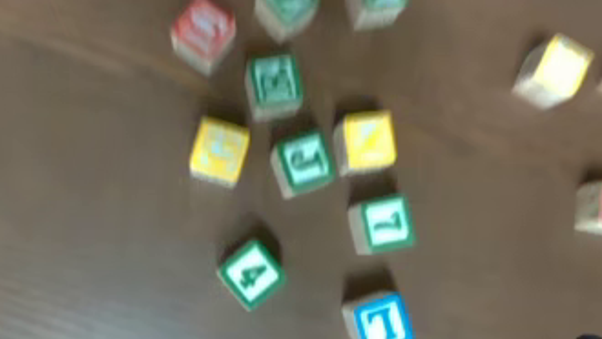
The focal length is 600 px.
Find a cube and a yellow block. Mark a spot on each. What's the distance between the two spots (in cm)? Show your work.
Cube: at (252, 276), depth ~ 34.8 cm
Yellow block: at (369, 141), depth ~ 36.9 cm
Gap in the image plane ~ 10.7 cm
Depth gap = 36.9 - 34.8 = 2.1 cm
Total distance = sqrt(gap in the image plane**2 + depth gap**2) = sqrt(10.7**2 + 2.1**2) = 10.9 cm
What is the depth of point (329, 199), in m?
0.391
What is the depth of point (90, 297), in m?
0.364
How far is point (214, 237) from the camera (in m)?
0.379
